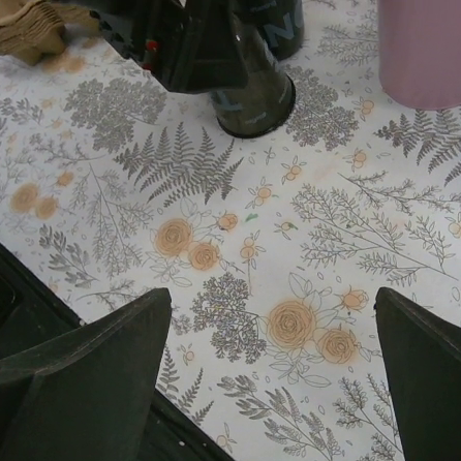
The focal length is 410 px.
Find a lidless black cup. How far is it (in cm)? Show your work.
Position in the image: (250, 112)
Edge pixels: (239, 137), (268, 48)
Size in pixels = sqrt((268 - 239)^2 + (137 - 48)^2) = 94 px
Real size: about 8.7 cm
Distance = focal length * real size / size in pixels = 410 * 8.7 / 94 = 37.9 cm
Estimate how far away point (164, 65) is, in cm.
27.5
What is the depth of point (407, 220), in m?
0.338
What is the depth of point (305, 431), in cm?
29.9
